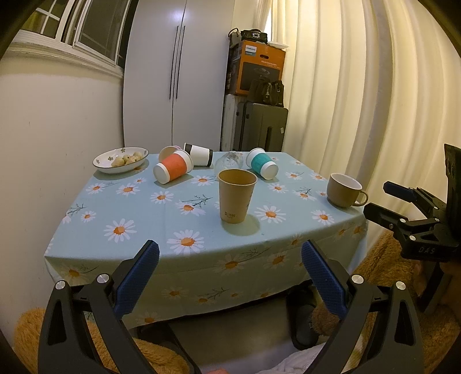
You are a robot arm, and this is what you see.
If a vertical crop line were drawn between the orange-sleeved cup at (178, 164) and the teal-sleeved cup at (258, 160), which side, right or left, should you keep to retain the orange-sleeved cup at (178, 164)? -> left
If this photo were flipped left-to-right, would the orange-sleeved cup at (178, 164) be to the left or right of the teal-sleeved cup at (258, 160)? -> right
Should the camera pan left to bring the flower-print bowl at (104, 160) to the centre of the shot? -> yes
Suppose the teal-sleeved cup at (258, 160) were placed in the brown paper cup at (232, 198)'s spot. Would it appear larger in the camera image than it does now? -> yes
